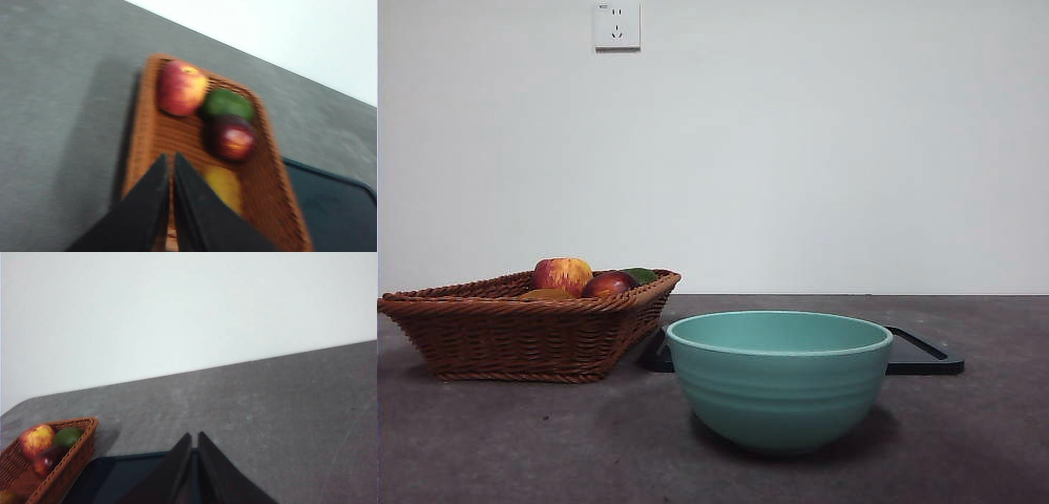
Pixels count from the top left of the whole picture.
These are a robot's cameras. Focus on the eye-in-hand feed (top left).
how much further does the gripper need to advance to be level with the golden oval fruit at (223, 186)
174 mm
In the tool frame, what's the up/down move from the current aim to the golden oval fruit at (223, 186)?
146 mm down
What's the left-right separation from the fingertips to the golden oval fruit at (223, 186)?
52 mm right
